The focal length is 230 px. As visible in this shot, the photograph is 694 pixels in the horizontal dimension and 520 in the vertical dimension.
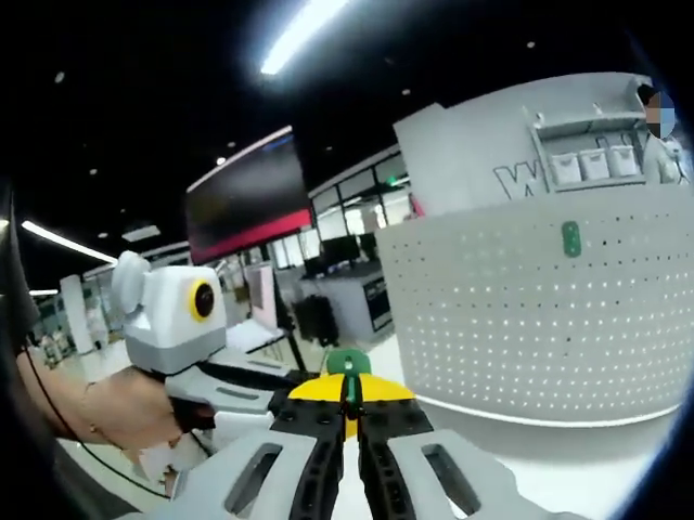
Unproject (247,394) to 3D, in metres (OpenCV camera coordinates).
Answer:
(-0.057, 0.070, 0.104)

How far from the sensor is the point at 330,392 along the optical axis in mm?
85

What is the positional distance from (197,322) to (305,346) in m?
2.803

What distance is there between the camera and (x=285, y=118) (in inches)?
86.53

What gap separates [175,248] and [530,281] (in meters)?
6.667

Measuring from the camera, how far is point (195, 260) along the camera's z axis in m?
0.801

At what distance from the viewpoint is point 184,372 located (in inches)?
4.01

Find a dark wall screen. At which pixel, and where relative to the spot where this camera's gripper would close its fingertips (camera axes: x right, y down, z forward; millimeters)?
(244, 211), offset (-366, -243, 563)

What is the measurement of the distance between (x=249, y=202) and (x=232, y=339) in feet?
1.697

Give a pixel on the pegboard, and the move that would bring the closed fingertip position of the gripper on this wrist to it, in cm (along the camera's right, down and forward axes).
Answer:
[542,325], offset (25.1, 2.4, 9.9)

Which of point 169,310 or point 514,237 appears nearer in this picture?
point 169,310

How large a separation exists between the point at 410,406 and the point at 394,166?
4.109 metres

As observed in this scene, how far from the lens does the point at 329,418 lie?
66mm

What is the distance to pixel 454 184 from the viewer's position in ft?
7.925

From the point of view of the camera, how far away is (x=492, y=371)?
0.296 metres

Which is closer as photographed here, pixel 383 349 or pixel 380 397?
pixel 380 397

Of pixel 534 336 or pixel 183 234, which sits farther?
pixel 183 234

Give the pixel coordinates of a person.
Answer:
(657,146)

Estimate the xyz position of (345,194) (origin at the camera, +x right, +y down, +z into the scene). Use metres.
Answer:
(-0.125, -1.552, 4.674)

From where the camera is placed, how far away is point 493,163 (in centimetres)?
209.7
